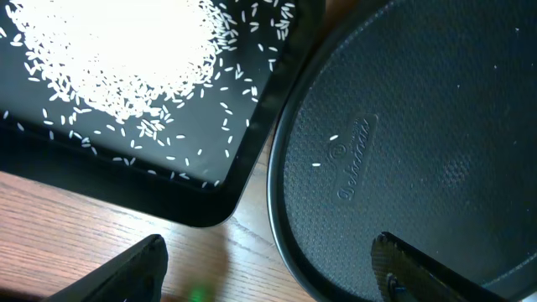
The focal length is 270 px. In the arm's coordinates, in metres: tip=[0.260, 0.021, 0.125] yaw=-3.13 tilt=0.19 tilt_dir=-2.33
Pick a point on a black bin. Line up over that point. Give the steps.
Black bin: at (243, 168)
Going straight down, the gripper lands at: (248, 143)
Gap right in the picture ≈ -0.004 m
Gap up in the picture ≈ -0.018 m
Picture right, in the arm's axes = (cos(yaw), sin(yaw)) = (cos(-3.13), sin(-3.13)) = (-1.000, -0.012)
Picture up, in the arm's axes = (-sin(yaw), cos(yaw)) = (0.012, -1.000)
Move = gap right · picture right + gap up · picture up = -0.004 · (-1.000, -0.012) + (-0.018) · (0.012, -1.000) = (0.004, 0.018) m
Target = tip + move = (0.260, 0.021) + (0.004, 0.018) = (0.264, 0.039) m
Distance to move = √(0.004² + 0.018²) = 0.018 m
Lined up already (within 0.02 m)? 0.018 < 0.02, so yes
